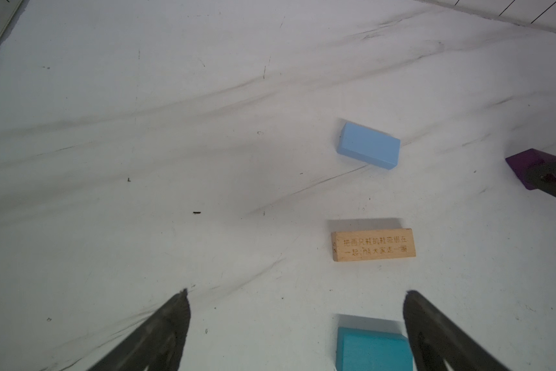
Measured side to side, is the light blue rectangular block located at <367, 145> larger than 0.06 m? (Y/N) N.
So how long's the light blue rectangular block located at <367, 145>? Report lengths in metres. 0.062 m.
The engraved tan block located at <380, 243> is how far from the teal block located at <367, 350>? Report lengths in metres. 0.079 m.
